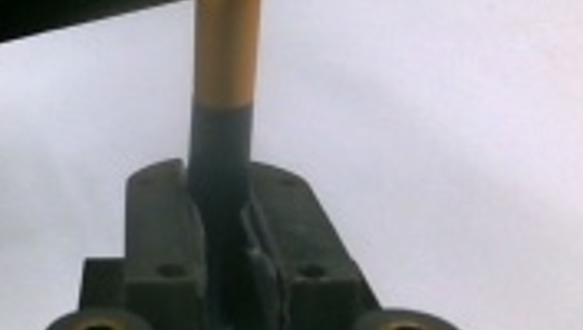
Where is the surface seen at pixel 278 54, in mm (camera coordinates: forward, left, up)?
(467, 10, 71)

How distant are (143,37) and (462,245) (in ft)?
0.910

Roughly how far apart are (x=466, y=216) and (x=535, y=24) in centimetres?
19.3

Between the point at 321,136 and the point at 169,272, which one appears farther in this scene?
the point at 321,136

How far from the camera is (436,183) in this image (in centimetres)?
35.6

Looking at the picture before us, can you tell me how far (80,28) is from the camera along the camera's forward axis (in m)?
0.518

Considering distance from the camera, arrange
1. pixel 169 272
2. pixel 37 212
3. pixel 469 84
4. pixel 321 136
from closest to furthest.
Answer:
pixel 169 272 → pixel 37 212 → pixel 321 136 → pixel 469 84

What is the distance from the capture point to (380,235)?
0.327 meters

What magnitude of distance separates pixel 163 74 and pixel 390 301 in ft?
0.751

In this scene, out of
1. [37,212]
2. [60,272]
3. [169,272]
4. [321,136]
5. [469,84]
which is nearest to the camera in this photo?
[169,272]

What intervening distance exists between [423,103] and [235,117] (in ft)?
1.102

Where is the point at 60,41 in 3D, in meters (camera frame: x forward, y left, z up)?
(0.502, 0.168, 0.091)

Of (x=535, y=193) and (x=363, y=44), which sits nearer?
(x=535, y=193)

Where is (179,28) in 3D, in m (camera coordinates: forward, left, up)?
(0.506, 0.080, 0.098)

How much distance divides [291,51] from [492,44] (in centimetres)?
11.9

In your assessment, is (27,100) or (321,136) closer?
(321,136)

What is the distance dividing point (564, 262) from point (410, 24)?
222mm

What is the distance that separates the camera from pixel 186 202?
8.5 cm

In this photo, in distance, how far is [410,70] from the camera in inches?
17.33

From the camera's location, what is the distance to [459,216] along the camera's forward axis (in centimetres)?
33.5

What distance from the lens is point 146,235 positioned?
2.98 inches

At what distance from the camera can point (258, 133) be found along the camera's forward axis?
1.291ft

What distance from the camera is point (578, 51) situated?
44.8 centimetres
